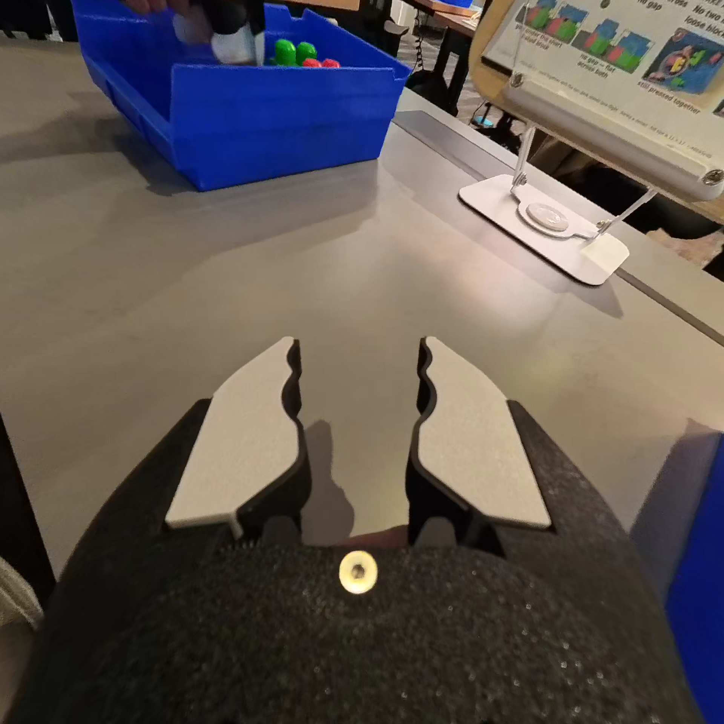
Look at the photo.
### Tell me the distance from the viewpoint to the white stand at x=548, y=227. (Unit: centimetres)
Approximately 41.4 centimetres.

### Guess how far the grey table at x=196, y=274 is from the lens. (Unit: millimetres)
Approximately 252 millimetres.

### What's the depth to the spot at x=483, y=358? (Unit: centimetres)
Approximately 26.6 centimetres.

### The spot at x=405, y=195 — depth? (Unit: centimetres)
Approximately 40.1 centimetres.

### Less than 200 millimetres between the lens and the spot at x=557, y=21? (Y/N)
N.

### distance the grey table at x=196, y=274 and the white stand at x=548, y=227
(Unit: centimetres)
Approximately 43.7 centimetres.

